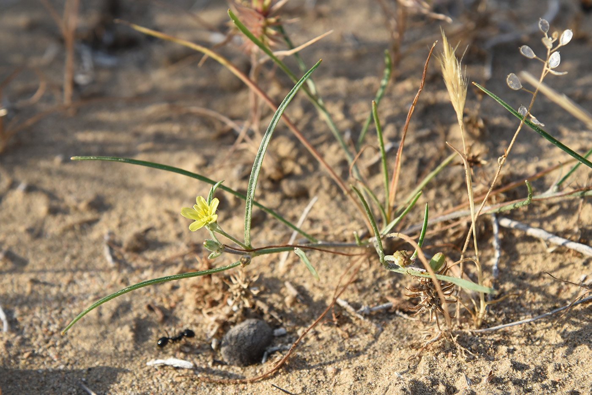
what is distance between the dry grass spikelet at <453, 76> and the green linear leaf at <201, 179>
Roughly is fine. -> 6 cm.
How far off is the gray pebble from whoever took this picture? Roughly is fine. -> 13 cm.
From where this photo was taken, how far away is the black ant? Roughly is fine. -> 14 cm.
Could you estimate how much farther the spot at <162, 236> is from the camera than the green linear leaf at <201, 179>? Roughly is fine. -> 4 cm.
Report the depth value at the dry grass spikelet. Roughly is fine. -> 11 cm.
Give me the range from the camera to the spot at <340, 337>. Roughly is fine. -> 14 cm.
